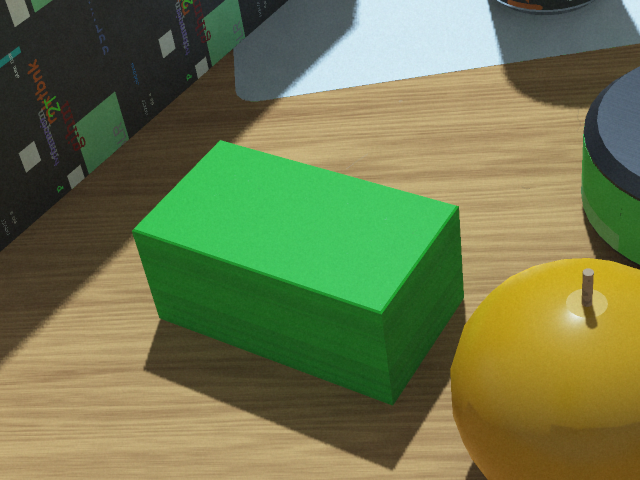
Pick the farther one: the point at (637,372) or the block @ (305,267).
the block @ (305,267)
Which has the lower depth value, the point at (226,194) or the point at (363,173)?
the point at (226,194)
Estimate how far the block @ (305,267) lies from the point at (637,372) in the physical scene.
10.2 centimetres
